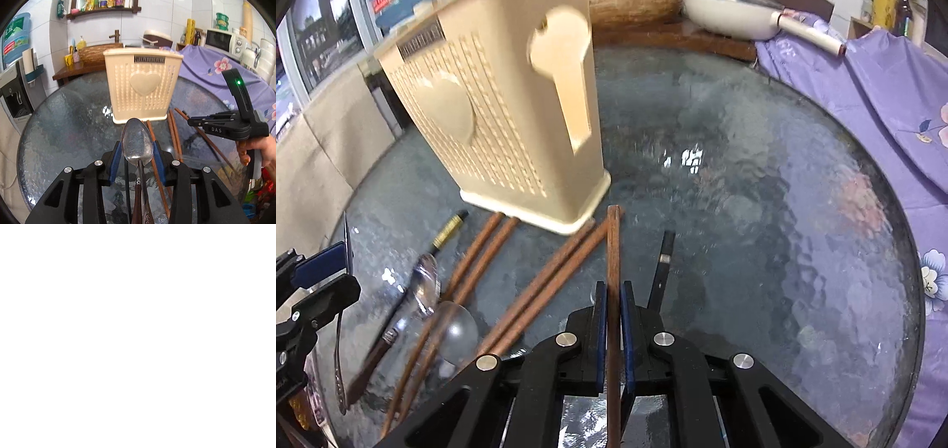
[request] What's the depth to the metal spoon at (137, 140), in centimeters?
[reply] 11.8 centimeters
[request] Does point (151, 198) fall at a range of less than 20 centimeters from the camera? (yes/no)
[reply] Yes
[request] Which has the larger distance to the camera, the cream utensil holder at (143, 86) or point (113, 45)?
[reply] Point (113, 45)
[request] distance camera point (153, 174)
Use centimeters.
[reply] 15.8 centimeters
